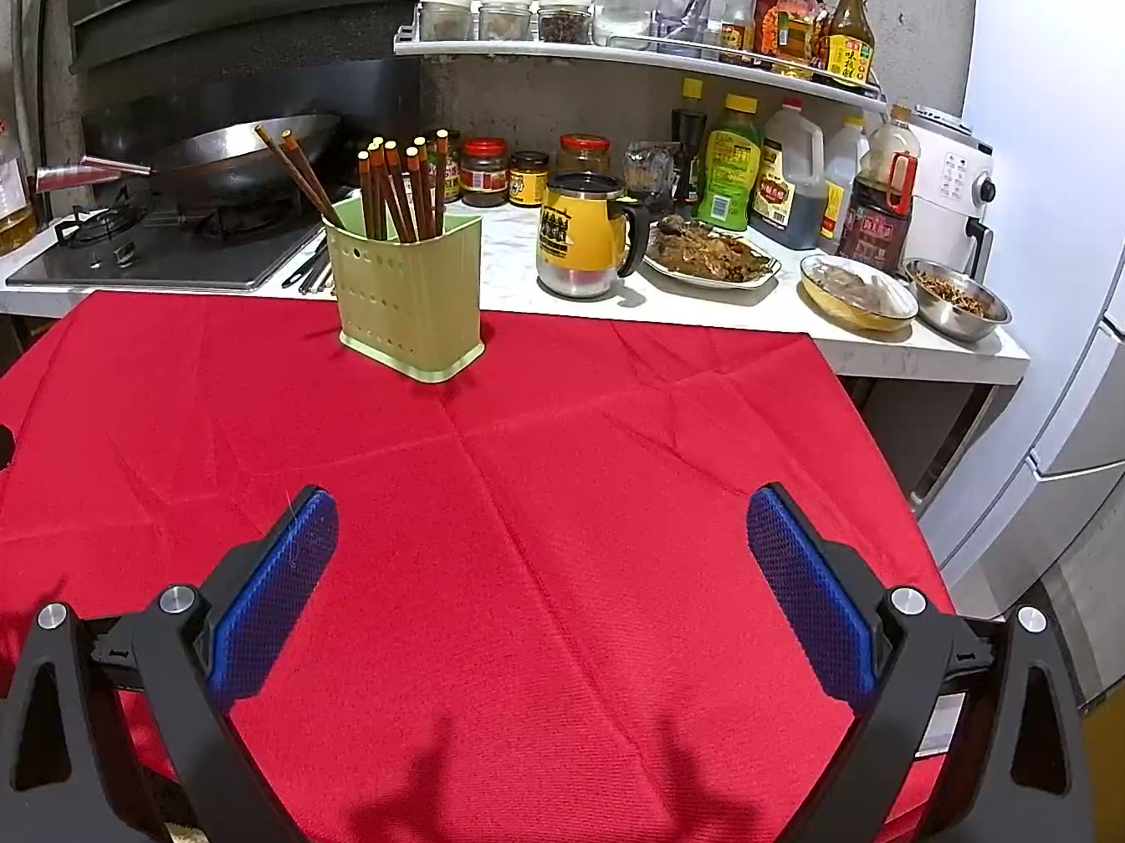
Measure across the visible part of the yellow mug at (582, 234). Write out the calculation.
Actual size ≈ 12.3 cm
Edges: (538, 231), (648, 240)
Size in the image = √((648 - 538)² + (240 - 231)²) = 110 px
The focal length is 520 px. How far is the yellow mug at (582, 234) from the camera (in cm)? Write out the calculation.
Distance = focal length × actual size / size in the image = 520 × 12.3 / 110 = 58.1 cm
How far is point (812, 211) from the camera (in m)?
0.78
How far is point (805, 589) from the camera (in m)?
0.08
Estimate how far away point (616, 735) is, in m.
0.21
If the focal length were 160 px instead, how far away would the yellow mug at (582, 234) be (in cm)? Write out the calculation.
Distance = focal length × actual size / size in the image = 160 × 12.3 / 110 = 17.9 cm
